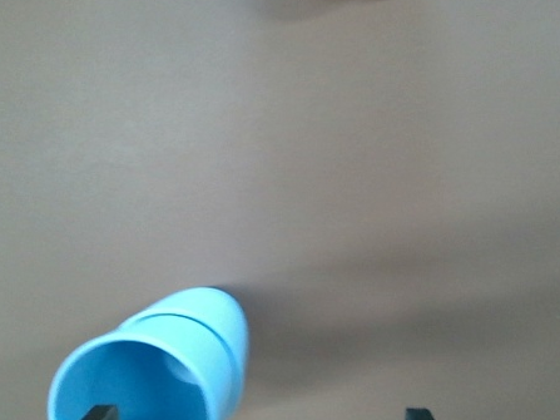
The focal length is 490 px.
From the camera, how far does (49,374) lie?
1.250 ft

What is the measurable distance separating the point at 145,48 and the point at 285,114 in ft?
0.362

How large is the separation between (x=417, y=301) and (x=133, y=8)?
0.298 m

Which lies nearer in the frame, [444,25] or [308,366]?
[444,25]

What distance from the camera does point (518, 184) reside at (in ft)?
1.151

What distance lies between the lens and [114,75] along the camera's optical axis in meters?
0.362

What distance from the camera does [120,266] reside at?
37.2 centimetres

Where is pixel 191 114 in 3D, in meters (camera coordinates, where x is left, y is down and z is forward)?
(0.064, -0.069, 0.361)

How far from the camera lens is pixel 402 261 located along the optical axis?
1.179ft

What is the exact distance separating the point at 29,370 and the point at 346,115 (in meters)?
0.316

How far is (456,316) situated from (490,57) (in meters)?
0.191

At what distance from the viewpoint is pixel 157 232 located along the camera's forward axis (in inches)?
14.50

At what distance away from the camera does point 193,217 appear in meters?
0.366

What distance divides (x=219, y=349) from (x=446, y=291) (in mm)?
190

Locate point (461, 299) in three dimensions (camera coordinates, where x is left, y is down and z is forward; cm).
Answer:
(-13.8, 6.8, 35.9)

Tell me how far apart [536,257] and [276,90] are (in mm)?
230

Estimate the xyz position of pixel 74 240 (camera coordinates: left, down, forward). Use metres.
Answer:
(0.156, 0.023, 0.372)

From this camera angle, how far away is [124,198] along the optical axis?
1.207 ft

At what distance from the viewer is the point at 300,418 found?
1.221ft
